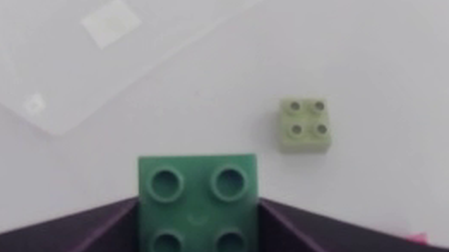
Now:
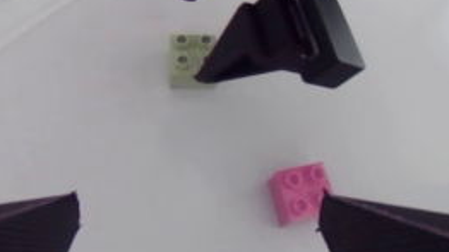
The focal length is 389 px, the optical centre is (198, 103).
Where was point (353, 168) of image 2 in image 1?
out of view
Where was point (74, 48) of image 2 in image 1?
[180, 107]
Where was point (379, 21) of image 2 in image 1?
out of view
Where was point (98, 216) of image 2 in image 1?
out of view
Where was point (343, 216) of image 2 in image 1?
on the gripper
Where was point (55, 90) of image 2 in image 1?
[163, 152]
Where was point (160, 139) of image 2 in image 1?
hidden
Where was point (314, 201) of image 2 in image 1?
out of view
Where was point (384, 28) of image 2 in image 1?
out of view
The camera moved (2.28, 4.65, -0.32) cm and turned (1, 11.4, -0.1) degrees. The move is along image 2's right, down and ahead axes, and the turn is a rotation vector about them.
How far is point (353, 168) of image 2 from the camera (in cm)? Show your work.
Same point in image 1: out of view, so can't triangulate
Depth by eye ≈ 24.5 cm
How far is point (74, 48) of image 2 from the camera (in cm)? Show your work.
Same point in image 1: (180, 107)
Lens distortion: too large to triangulate
Depth by eye ≈ 26.8 cm
